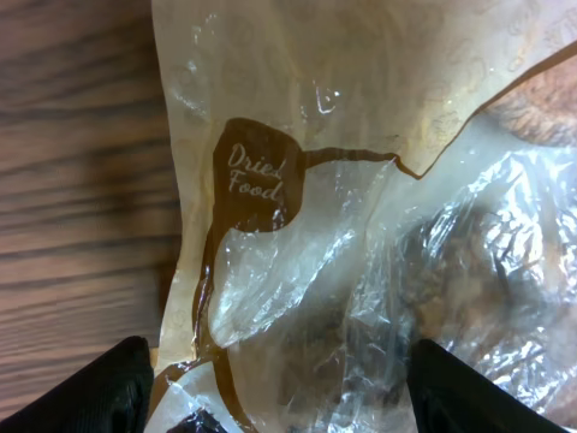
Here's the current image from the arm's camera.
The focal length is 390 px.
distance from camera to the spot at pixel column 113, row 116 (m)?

0.089

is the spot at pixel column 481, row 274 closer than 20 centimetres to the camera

yes

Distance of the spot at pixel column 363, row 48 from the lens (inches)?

3.4

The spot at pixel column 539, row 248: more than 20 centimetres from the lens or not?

no

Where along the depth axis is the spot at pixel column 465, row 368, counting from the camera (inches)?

3.0

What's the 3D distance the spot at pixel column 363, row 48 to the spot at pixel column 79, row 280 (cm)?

9.5

